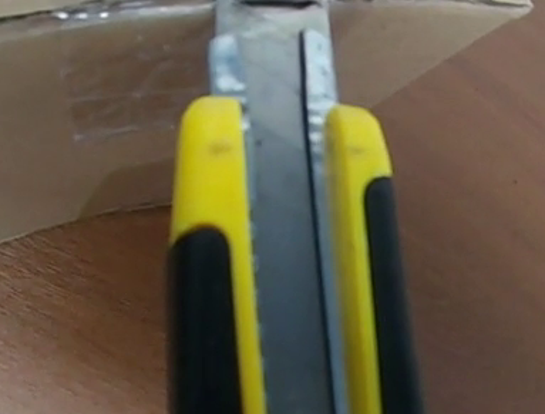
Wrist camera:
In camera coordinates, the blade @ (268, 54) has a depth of 3 inches.
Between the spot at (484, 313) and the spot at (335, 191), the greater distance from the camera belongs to the spot at (484, 313).
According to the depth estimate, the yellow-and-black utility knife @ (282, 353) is 3 inches from the camera.
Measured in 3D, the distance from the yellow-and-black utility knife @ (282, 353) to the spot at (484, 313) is 10 inches.
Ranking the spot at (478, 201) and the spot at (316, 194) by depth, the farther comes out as the spot at (478, 201).
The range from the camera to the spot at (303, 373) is 3 inches.
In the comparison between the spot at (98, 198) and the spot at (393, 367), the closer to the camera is the spot at (393, 367).
